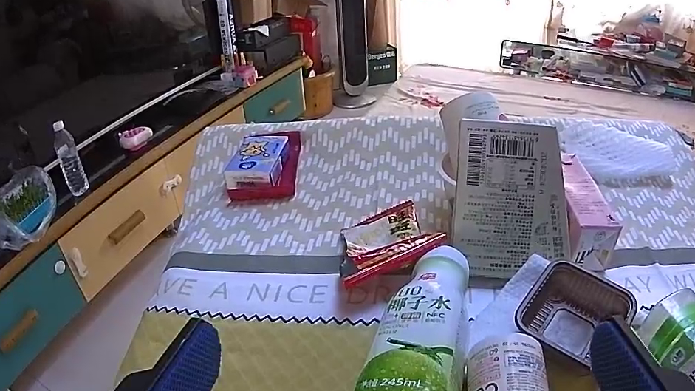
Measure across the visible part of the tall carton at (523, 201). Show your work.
Actual span ≈ 8.4 cm
Endpoints: (455, 197), (566, 205)
Span in the image = √((566 − 455)² + (205 − 197)²) = 111 px
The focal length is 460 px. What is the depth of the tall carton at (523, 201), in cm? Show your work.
Depth = focal length × actual span / span in the image = 460 × 8.4 / 111 = 34.8 cm
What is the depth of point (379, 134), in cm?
52.9
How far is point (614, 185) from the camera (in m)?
0.468
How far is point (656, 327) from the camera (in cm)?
25.5
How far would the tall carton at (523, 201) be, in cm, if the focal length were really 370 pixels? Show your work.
Depth = focal length × actual span / span in the image = 370 × 8.4 / 111 = 28.0 cm
